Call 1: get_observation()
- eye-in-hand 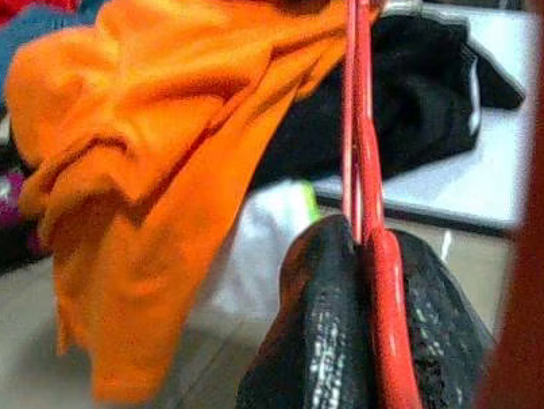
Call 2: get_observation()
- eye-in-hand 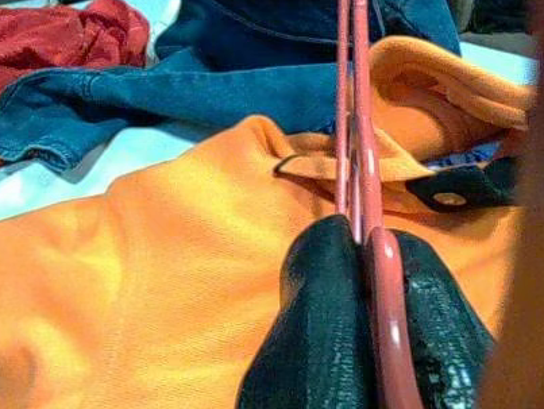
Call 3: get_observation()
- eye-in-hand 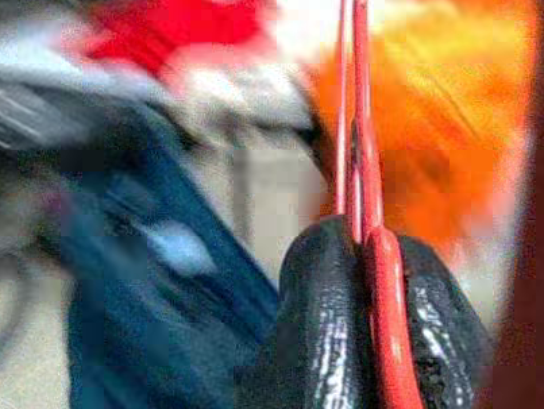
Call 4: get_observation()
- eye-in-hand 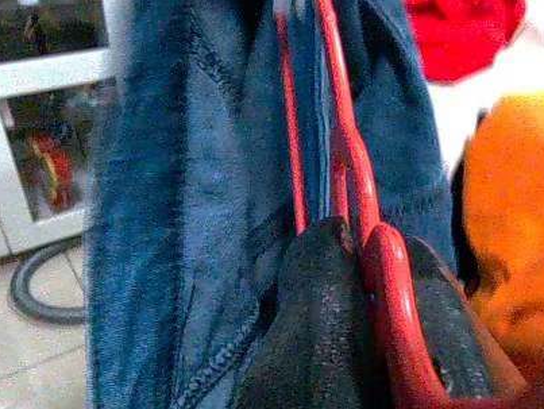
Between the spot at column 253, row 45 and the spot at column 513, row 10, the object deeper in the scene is the spot at column 513, row 10.
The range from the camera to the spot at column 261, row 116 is 18.0 cm.
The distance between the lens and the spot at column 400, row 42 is 17.7 cm.
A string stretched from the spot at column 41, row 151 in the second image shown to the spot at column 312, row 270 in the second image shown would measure 30.3 cm.
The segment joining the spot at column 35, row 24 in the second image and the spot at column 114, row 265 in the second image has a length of 41.3 cm.
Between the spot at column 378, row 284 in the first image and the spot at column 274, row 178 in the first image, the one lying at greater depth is the spot at column 274, row 178 in the first image.
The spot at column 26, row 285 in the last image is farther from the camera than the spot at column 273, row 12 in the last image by 103.6 cm.
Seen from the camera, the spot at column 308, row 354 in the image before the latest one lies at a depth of 6.2 cm.
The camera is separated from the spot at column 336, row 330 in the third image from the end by 6.4 cm.
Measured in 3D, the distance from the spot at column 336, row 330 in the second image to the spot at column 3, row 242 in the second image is 21.2 cm.
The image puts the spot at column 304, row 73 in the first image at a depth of 39.2 cm.
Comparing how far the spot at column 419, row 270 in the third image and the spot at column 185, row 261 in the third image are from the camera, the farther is the spot at column 185, row 261 in the third image.
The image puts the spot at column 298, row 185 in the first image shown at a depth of 37.5 cm.
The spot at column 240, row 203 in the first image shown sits 36.9 cm from the camera.
